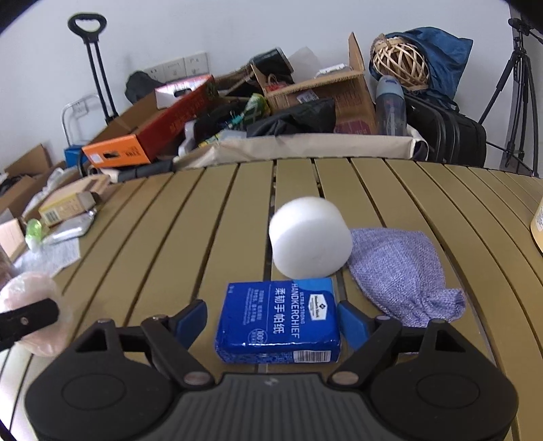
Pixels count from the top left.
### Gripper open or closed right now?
Open

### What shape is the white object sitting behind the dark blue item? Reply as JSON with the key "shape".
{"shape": "round"}

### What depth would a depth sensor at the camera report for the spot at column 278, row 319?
13.0 centimeters

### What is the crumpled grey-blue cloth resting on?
The cloth is resting on the wooden slatted table.

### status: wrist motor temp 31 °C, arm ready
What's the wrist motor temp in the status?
The wrist motor temperature is 31 °C.

